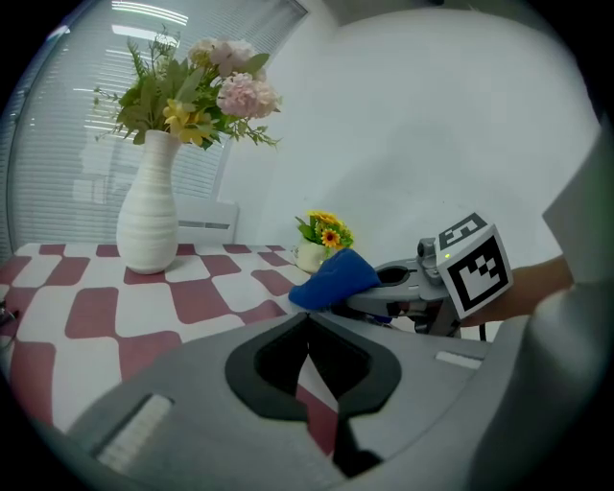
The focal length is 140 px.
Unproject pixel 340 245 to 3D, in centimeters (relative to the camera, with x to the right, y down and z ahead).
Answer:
(8.5, 0.5, 36.8)

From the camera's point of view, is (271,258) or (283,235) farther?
(283,235)

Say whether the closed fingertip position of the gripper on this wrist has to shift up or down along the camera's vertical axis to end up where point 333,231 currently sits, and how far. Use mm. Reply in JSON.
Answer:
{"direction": "up", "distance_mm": 77}

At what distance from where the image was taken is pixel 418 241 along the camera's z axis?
1.124 feet

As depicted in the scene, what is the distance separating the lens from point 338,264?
0.592 feet

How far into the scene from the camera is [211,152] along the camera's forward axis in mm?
490

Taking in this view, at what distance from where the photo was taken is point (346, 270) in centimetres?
17.0

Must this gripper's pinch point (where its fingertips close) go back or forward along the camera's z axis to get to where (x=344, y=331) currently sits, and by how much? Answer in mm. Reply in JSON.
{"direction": "back", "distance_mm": 34}

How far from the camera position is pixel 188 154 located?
427 millimetres

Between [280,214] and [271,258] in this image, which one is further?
[280,214]

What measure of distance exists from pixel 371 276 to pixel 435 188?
368 millimetres

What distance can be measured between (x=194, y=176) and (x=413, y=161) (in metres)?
0.80

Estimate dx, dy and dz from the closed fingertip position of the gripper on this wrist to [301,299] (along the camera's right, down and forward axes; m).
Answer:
(-0.016, 0.026, 0.087)

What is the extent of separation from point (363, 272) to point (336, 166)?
47.3 centimetres

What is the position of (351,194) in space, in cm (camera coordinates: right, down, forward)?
(15.2, -17.1, 46.8)

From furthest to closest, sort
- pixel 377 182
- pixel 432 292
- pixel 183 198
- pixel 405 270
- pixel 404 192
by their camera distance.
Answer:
pixel 183 198
pixel 377 182
pixel 404 192
pixel 405 270
pixel 432 292

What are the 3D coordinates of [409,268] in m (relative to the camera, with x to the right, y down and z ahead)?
(0.135, 0.033, 0.168)

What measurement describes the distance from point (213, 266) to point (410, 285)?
0.30 meters

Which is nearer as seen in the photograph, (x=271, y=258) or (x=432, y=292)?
(x=432, y=292)

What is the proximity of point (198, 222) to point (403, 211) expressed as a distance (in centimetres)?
75.8

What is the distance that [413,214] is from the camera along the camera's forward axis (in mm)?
352

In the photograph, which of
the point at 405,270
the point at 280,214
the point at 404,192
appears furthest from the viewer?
the point at 280,214

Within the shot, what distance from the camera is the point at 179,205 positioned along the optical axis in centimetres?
45.2

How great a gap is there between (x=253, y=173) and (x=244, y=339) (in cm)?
75.3

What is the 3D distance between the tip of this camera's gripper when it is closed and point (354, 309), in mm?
90

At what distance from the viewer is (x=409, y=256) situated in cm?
35.8

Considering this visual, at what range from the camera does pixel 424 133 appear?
1.014 ft
